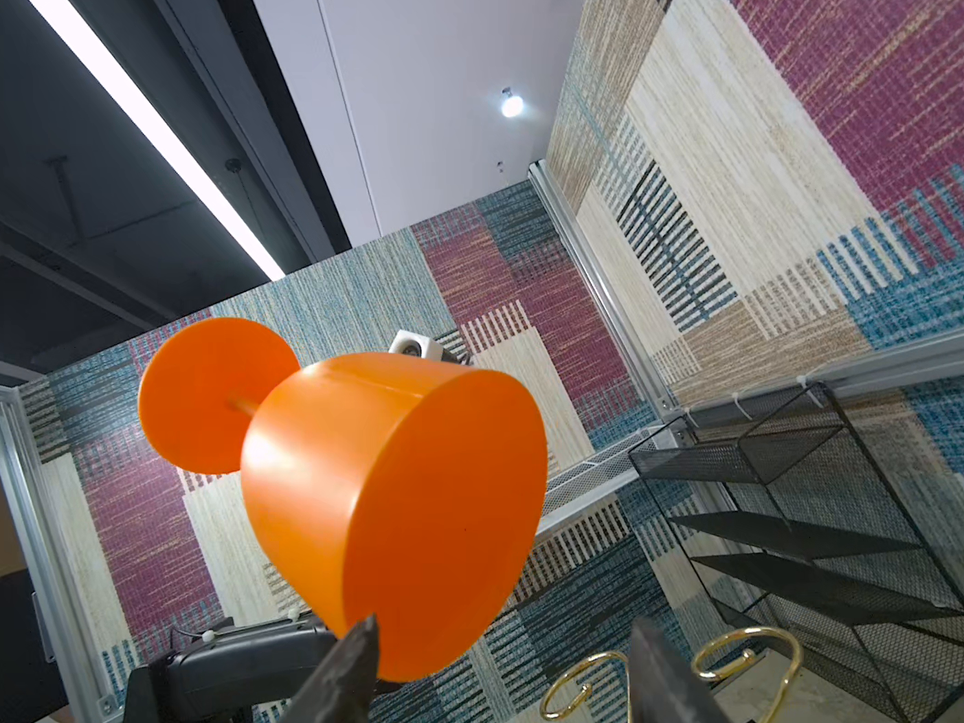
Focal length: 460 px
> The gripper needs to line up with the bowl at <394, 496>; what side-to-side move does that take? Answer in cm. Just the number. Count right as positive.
-2.4
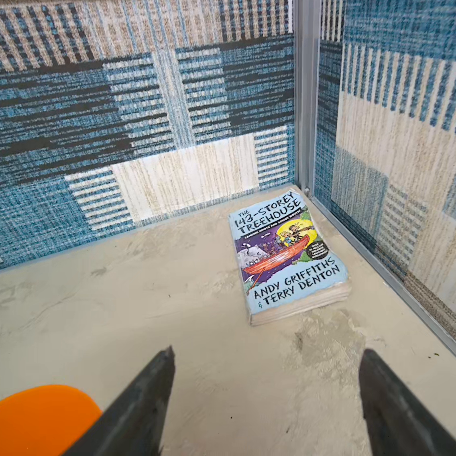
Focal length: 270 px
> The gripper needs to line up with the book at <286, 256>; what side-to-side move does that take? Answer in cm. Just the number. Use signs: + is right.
+3.1
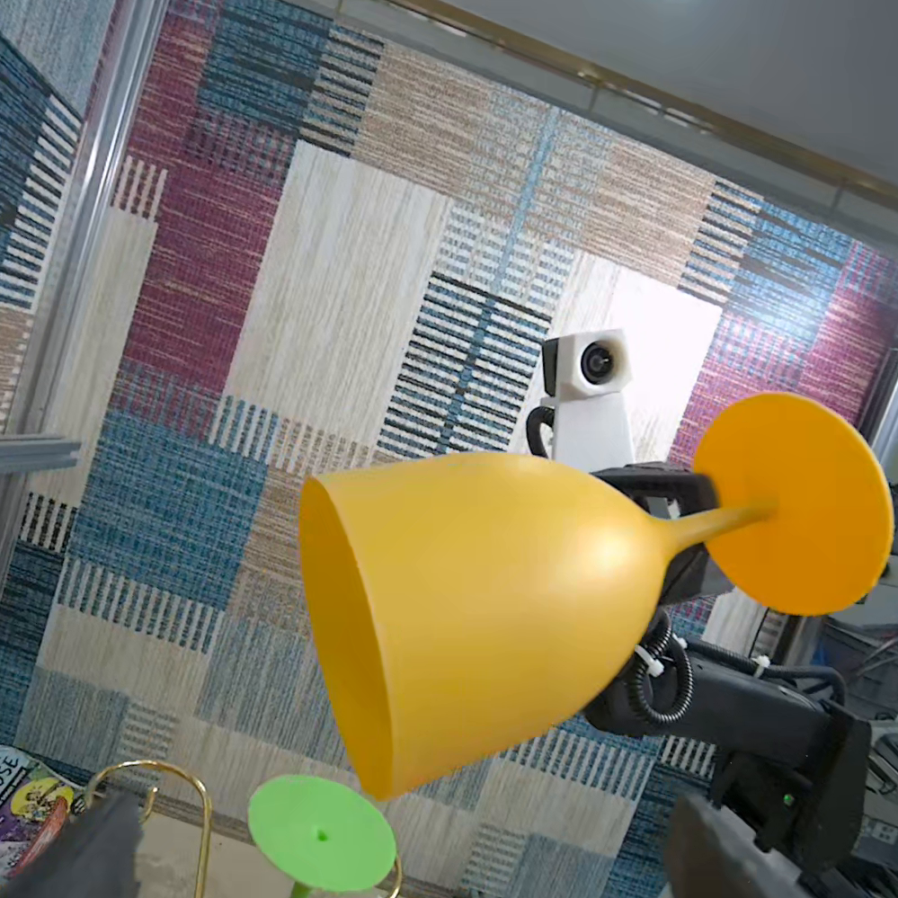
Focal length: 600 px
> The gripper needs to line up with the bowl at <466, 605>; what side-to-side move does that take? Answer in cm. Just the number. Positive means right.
+1.7
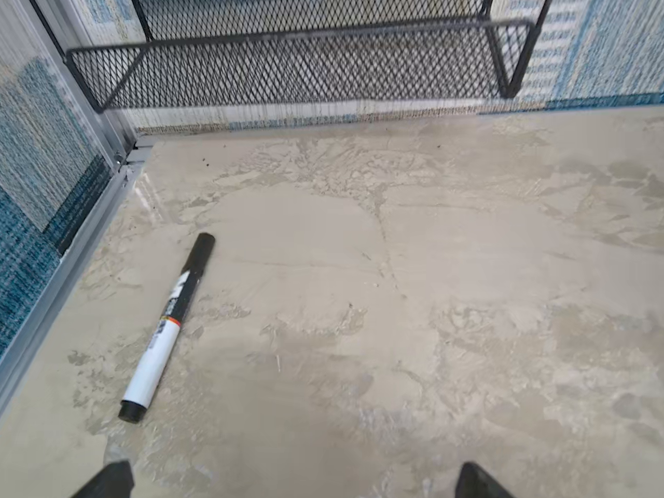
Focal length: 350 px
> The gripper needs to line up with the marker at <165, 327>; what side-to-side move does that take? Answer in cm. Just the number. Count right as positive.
-8.3
